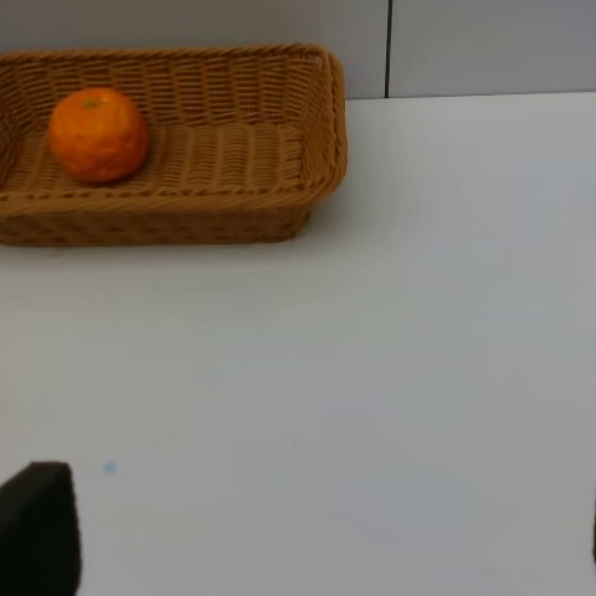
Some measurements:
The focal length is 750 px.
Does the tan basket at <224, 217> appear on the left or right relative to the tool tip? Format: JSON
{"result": "left"}
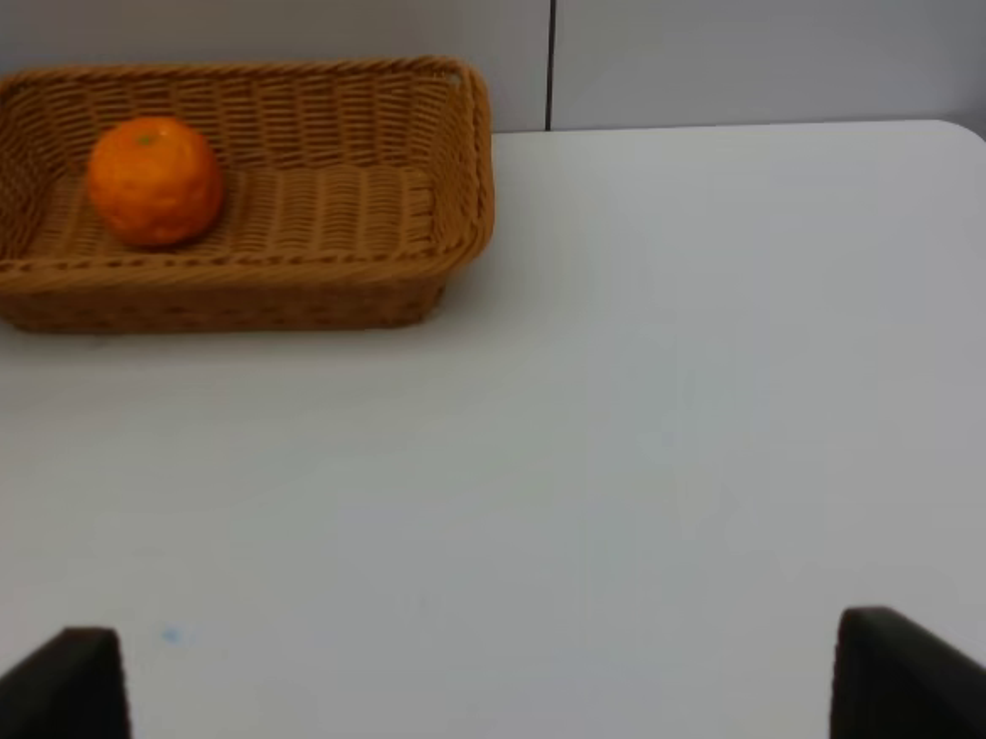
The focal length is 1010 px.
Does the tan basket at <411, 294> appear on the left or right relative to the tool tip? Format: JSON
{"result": "left"}
